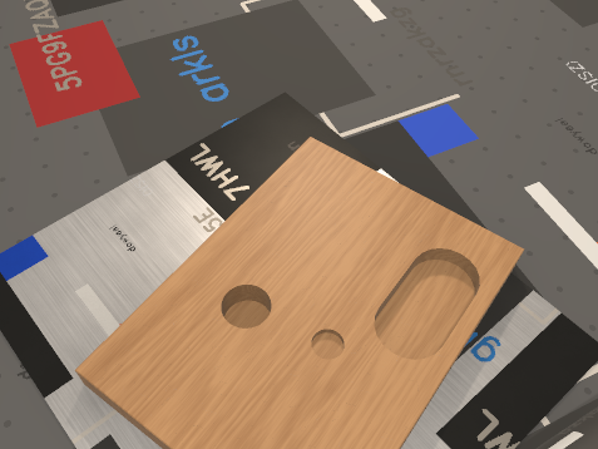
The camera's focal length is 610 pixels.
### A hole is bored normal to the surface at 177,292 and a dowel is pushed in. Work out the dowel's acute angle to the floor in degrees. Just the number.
90

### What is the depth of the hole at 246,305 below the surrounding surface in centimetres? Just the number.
2

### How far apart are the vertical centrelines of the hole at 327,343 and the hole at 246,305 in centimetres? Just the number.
5

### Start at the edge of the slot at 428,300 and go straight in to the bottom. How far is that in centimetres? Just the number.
1

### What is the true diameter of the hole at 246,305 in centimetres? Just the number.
3

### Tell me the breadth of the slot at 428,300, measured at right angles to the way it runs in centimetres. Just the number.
4

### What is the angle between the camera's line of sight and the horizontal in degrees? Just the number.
53

